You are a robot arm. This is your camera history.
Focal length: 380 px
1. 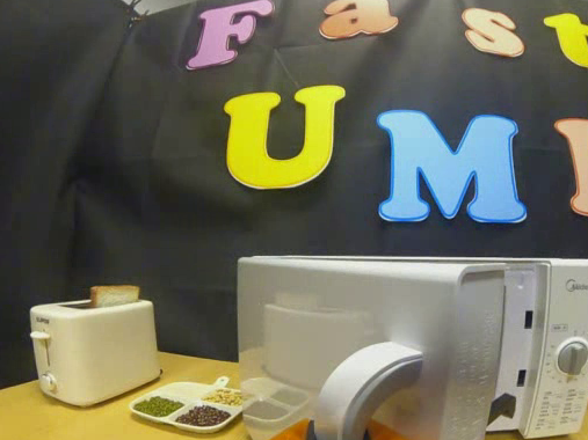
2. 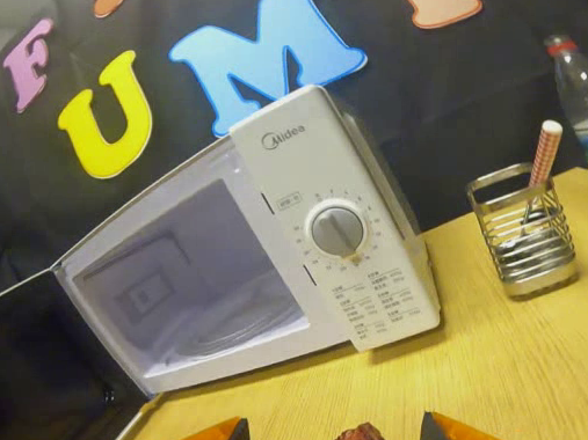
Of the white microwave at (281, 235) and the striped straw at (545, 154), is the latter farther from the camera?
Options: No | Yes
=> No
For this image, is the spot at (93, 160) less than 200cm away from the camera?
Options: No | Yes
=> Yes
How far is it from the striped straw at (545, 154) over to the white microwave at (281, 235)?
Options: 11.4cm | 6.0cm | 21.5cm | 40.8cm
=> 21.5cm
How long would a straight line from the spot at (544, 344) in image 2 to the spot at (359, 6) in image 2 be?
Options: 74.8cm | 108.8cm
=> 74.8cm
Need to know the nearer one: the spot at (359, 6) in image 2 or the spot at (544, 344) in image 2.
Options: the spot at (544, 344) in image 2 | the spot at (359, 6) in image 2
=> the spot at (544, 344) in image 2
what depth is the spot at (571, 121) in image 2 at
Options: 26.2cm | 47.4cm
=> 26.2cm
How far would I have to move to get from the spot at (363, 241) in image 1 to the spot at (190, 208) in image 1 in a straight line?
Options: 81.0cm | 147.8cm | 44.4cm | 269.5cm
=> 44.4cm
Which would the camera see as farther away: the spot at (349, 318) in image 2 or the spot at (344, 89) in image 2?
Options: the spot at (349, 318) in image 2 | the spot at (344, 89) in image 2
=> the spot at (344, 89) in image 2
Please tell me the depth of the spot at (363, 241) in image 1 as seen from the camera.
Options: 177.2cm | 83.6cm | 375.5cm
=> 83.6cm
